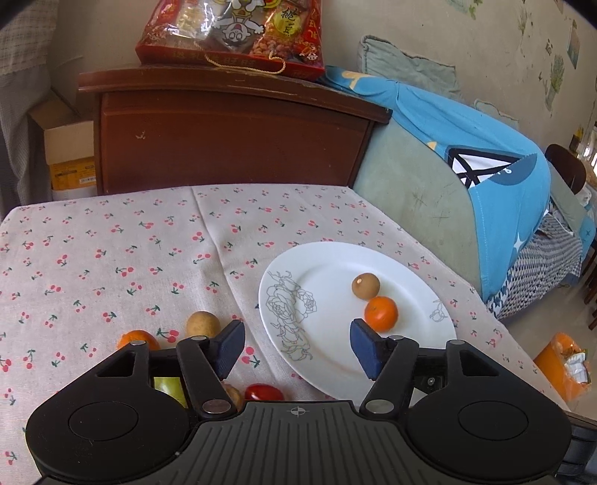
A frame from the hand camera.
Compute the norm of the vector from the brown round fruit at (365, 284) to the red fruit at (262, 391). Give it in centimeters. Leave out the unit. 15.3
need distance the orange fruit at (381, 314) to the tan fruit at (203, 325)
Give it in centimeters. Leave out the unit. 15.0
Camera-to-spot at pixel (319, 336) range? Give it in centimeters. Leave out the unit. 23.0
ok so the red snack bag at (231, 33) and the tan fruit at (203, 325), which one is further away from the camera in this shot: red snack bag
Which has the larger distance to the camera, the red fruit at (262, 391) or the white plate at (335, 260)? white plate
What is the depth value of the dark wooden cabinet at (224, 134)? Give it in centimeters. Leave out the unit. 36.3
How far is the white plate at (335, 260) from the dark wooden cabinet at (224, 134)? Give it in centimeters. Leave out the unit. 24.0
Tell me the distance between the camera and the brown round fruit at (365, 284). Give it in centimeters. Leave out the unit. 27.4
